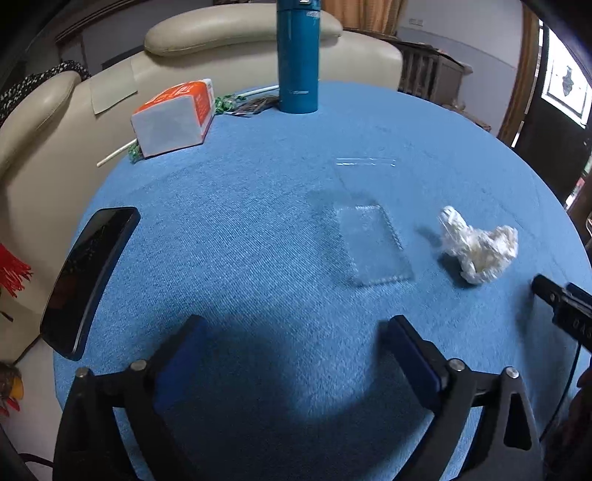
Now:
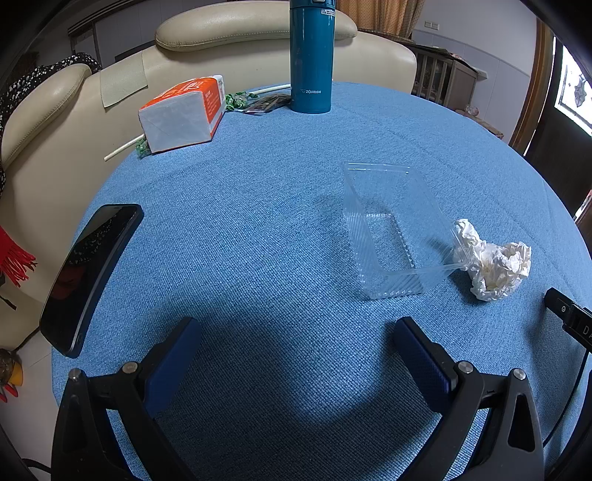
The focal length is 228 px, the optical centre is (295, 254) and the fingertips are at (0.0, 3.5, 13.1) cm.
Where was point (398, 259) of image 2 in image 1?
[389, 248]
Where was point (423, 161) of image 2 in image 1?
[409, 154]
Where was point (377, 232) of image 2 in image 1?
[367, 223]
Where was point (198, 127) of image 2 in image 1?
[189, 130]
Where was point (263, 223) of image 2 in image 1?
[257, 219]
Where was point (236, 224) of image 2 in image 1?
[232, 221]
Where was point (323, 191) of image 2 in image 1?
[314, 187]
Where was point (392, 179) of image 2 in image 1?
[380, 172]
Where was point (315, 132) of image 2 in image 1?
[304, 131]
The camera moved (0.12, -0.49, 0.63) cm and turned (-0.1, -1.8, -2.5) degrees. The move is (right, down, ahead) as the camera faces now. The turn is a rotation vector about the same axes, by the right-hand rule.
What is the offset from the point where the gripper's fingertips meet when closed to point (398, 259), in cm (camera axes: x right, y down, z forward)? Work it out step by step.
In image 1: (389, 248)
Lens distortion: small
Corrected for the turn = (389, 248) rotated by (0.1, 1.8, 2.5) degrees = (398, 252)
Disparity in y = 252 - 259 = -7 px, too small to triangulate
Depth ≈ 13.9 cm
Right of the camera ≈ 6.8 cm
Down from the camera ≈ 0.4 cm
From the fingertips = (right, down, depth) - fingertips = (6.8, 0.4, 13.9) - (0.0, 3.5, 13.1) = (6.8, -3.1, 0.8) cm
If I closed now, would that point be between the fingertips? no
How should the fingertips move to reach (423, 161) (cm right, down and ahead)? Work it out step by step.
In image 1: (409, 154)
Lens distortion: too large to triangulate
Depth ≈ 21.5 cm
Right of the camera ≈ 14.6 cm
Down from the camera ≈ -10.6 cm
From the fingertips = (right, down, depth) - fingertips = (14.6, -10.6, 21.5) - (0.0, 3.5, 13.1) = (14.6, -14.1, 8.4) cm
If I closed now, would that point be between the fingertips? no
